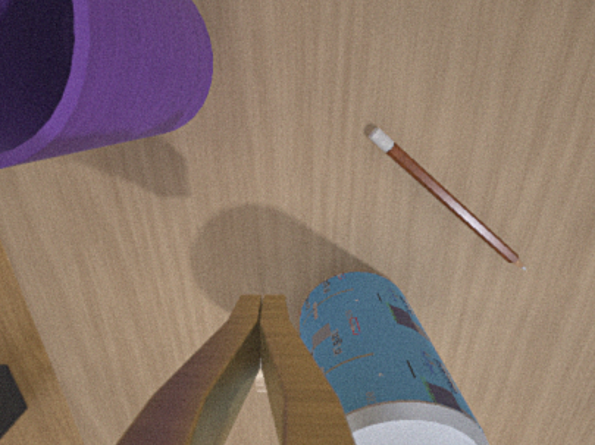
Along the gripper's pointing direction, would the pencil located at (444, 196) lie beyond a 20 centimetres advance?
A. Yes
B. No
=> B
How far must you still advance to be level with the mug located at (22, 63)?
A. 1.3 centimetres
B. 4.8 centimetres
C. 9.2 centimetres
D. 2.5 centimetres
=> B
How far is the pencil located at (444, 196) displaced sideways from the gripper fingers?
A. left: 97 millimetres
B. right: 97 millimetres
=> B
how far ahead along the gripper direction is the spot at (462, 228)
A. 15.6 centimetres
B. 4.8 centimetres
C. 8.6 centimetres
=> C
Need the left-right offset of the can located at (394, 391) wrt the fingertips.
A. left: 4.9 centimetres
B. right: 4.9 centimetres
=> B
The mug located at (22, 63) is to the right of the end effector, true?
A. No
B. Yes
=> A
